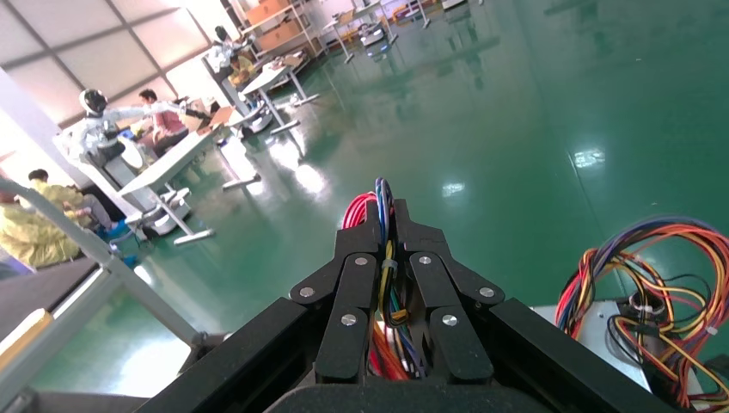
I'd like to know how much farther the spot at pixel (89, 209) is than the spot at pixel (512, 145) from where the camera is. Around 1.85 metres
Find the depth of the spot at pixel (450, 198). Around 2.27 metres
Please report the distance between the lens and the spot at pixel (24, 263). Around 2.93 metres
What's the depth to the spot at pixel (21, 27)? Around 4.84 metres
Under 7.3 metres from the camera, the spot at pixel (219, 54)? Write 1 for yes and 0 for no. 1
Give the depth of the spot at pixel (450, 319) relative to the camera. Around 0.09 metres
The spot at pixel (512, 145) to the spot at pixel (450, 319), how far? Around 2.50 metres
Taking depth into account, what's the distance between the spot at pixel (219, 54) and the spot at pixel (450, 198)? Around 4.33 metres
